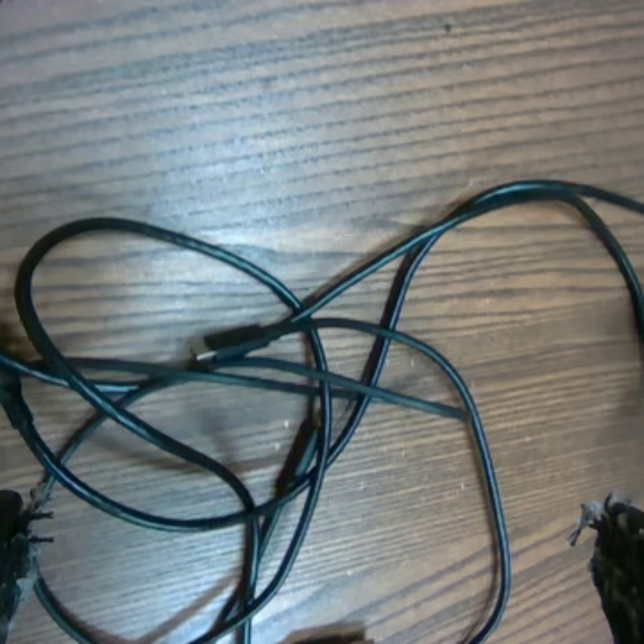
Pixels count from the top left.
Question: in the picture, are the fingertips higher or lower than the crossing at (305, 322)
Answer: lower

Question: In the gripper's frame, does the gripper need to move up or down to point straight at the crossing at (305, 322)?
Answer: down

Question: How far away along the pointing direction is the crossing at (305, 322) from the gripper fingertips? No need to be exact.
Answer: 0.15m

